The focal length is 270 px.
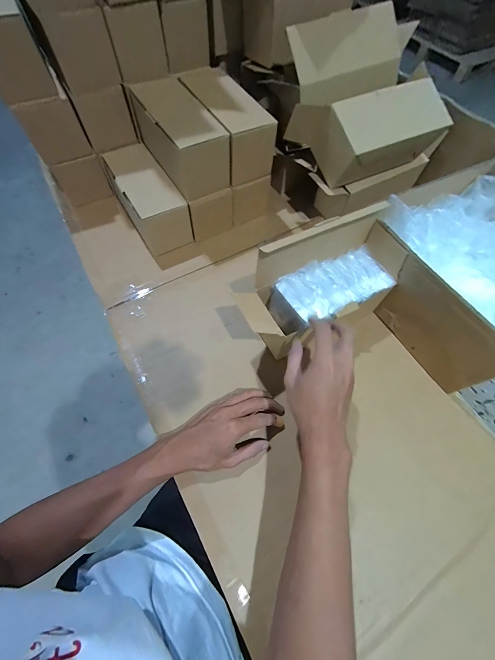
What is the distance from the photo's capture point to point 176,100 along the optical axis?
1.934 ft

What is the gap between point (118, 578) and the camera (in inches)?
14.05

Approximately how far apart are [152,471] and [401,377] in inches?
16.42

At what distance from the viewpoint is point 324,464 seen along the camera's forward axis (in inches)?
11.21

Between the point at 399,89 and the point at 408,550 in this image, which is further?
the point at 399,89

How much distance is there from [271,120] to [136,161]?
342mm

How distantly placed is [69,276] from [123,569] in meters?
1.512

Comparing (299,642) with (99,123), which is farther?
(99,123)

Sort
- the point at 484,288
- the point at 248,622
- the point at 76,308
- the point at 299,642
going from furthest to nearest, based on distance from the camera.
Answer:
the point at 76,308 → the point at 484,288 → the point at 248,622 → the point at 299,642

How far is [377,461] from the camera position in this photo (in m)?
0.404

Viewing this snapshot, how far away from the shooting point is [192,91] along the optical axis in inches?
23.23

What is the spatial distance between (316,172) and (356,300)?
29.6 centimetres

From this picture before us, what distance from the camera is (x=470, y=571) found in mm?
352

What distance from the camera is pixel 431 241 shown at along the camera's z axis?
1.586 feet

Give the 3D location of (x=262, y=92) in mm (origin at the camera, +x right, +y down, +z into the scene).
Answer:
(33, -537, 621)

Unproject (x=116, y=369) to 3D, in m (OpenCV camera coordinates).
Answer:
(-0.602, 0.183, 1.265)

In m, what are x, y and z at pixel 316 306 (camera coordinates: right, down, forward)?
(0.104, -0.035, 0.415)

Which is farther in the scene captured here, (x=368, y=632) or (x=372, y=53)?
(x=372, y=53)

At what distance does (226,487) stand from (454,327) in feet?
1.300

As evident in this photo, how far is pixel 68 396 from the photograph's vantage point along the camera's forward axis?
122.7 cm

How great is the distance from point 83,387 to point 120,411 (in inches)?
8.77

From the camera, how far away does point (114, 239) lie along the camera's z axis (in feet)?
1.925

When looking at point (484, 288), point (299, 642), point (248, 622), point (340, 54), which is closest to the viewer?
point (299, 642)
